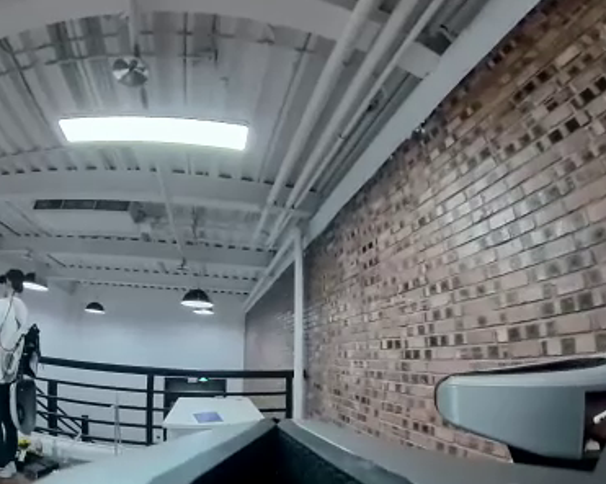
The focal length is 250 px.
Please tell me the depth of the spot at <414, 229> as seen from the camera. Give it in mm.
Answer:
I'd estimate 1330 millimetres.
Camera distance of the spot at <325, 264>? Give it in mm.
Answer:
About 2356 millimetres.
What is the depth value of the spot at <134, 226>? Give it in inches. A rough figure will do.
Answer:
I'd say 110 inches.
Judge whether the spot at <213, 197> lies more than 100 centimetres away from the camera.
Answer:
Yep
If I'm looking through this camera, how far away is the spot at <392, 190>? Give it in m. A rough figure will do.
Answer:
I'd estimate 1.56 metres.
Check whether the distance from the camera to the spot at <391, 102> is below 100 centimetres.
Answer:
Nope
